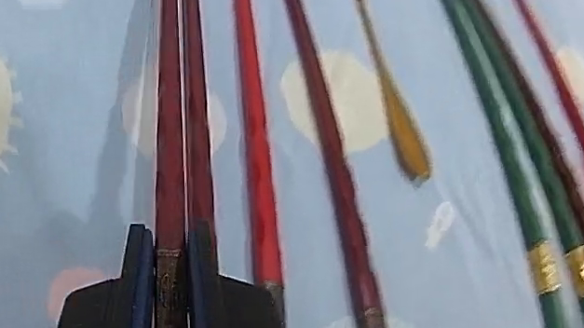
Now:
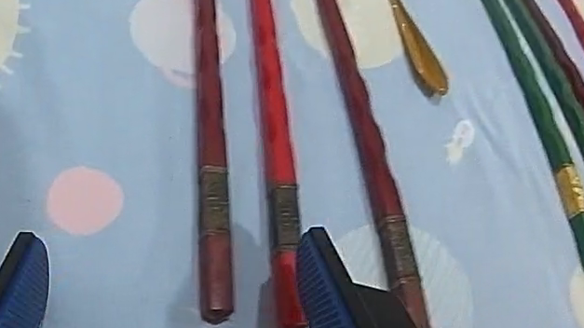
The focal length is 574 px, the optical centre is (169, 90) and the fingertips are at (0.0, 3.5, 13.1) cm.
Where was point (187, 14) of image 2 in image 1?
[178, 100]
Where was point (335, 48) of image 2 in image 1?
[323, 134]
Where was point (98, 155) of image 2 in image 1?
[93, 257]
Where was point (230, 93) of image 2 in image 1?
[221, 189]
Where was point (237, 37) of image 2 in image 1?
[228, 124]
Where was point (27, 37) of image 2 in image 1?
[21, 130]
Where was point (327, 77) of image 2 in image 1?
[315, 166]
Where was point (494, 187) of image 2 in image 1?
[469, 271]
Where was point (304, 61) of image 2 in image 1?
[292, 150]
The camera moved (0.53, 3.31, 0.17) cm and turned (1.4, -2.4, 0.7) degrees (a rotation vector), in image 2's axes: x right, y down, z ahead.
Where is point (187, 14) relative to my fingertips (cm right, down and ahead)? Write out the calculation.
In image 1: (178, 100)
Lens distortion: small
With the camera's turn undone = (178, 100) rotated by (-1.4, 2.4, -0.7) degrees = (202, 114)
Parallax in y = 114 - 14 = 100 px
Pixels from centre = 114 - 90 = 24 px
Depth = (focal length * move down - pixels from centre * move ahead) / parallax = (574 * 3.31 - 24 * 0.17) / 100 = (1899.94 - 4.08) / 100 = 1895.86 / 100 = 19.0 cm
Right of the camera = (x - centre x) * depth / focal length = (187 - 169) * 19.0 / 574 = 0.6 cm
Down from the camera = (y - centre y) * depth / focal length = (14 - 90) * 19.0 / 574 = -2.5 cm
Offset = (right, down, depth) - fingertips = (0.6, -2.5, 19.0) - (0.0, 3.5, 13.1) = (0.6, -6.0, 5.9) cm
Is that point where the fingertips would close? no
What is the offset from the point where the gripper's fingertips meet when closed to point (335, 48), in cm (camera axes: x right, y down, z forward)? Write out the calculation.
In image 1: (323, 134)
Lens distortion: small
With the camera's turn undone = (323, 134) rotated by (-1.4, 2.4, -0.7) degrees = (350, 147)
Parallax in y = 147 - 48 = 99 px
Pixels from centre = 147 - 90 = 57 px
Depth = (focal length * move down - pixels from centre * move ahead) / parallax = (574 * 3.31 - 57 * 0.17) / 99 = (1899.94 - 9.69) / 99 = 1890.25 / 99 = 19.1 cm
Right of the camera ≈ 5.7 cm
Down from the camera ≈ -1.4 cm
Offset = (right, down, depth) - fingertips = (5.7, -1.4, 19.1) - (0.0, 3.5, 13.1) = (5.7, -4.9, 6.0) cm
Is that point where the fingertips would close? no
